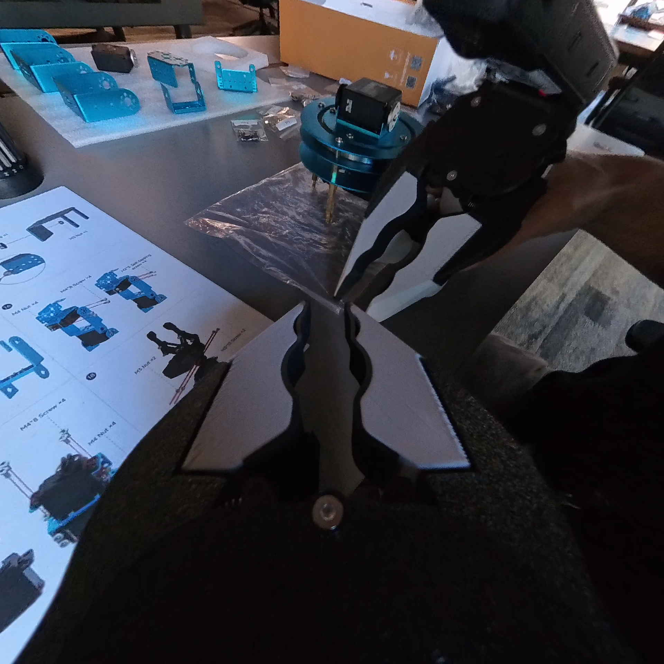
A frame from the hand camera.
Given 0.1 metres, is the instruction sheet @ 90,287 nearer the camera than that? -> No
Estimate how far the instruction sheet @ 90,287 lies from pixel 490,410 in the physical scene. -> The actual distance between pixel 490,410 and the instruction sheet @ 90,287 is close to 0.44 metres.
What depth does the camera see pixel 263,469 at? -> The depth of pixel 263,469 is 0.07 metres.
